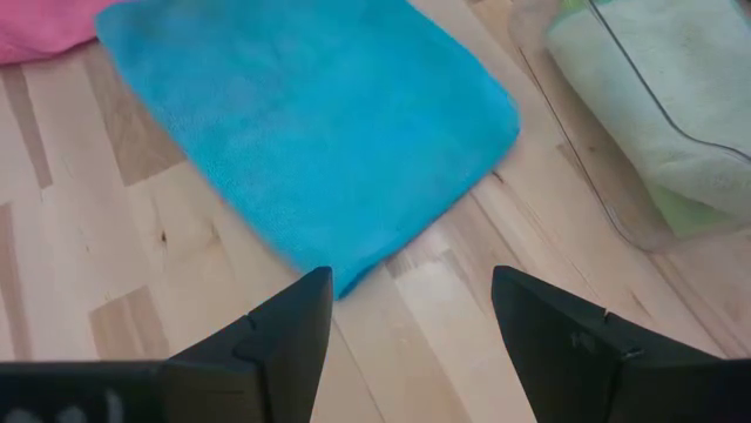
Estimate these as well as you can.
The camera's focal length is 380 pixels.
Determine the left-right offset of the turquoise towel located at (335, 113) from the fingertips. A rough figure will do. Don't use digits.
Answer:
left by four centimetres
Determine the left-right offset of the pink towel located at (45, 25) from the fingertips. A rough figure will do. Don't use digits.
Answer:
left by twenty-eight centimetres
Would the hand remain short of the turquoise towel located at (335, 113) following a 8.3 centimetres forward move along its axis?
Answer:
yes
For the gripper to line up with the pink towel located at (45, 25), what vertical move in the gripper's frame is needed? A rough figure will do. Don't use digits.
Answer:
up by nine centimetres
